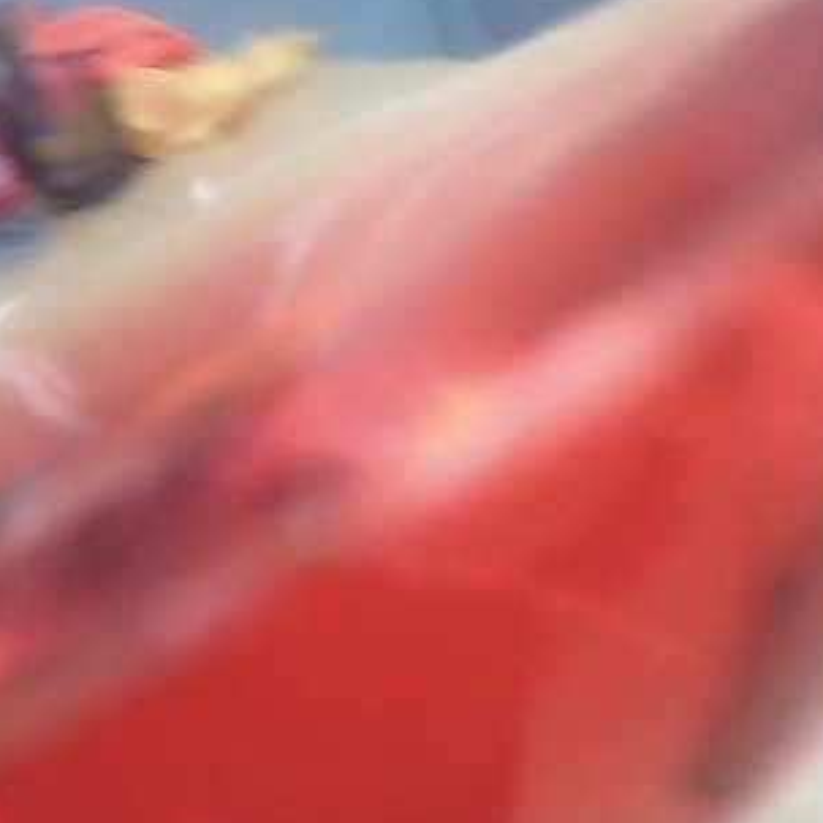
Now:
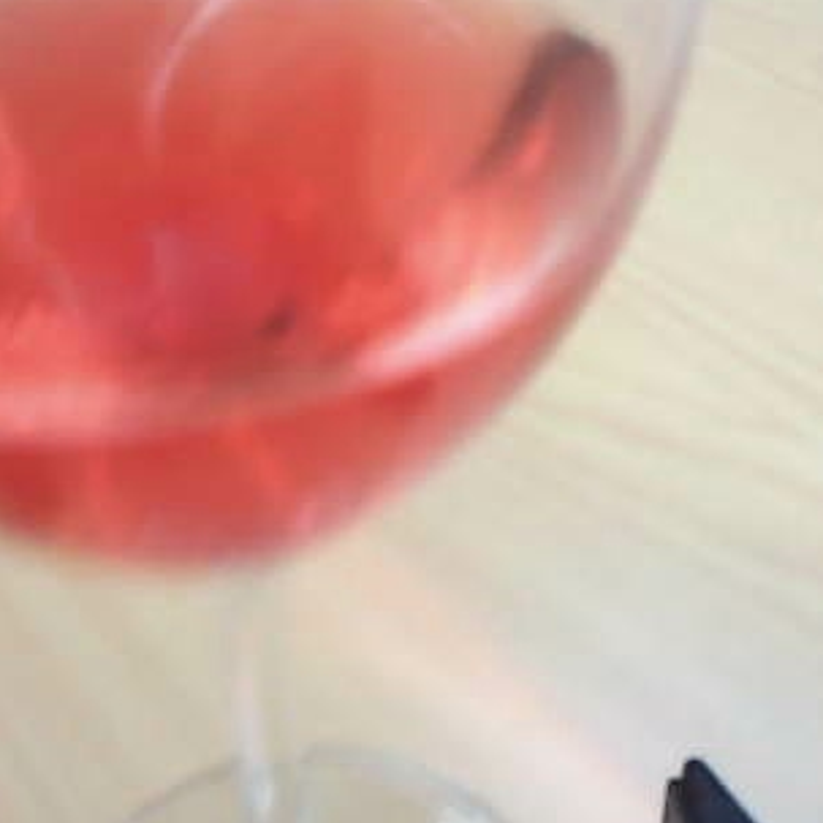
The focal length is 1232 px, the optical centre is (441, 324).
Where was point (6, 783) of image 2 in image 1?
out of view
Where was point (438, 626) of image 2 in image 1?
out of view
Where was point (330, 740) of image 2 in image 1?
out of view
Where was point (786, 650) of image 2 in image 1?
out of view
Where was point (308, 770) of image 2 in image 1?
out of view
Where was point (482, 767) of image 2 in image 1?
out of view
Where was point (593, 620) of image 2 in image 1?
out of view
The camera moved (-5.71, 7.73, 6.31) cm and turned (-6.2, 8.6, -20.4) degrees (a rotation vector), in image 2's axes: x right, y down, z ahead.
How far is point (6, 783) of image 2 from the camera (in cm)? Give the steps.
Match in image 1: out of view, so can't triangulate
Estimated depth: about 19.7 cm
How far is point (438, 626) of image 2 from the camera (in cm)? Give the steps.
Match in image 1: out of view, so can't triangulate
Estimated depth: about 22.3 cm
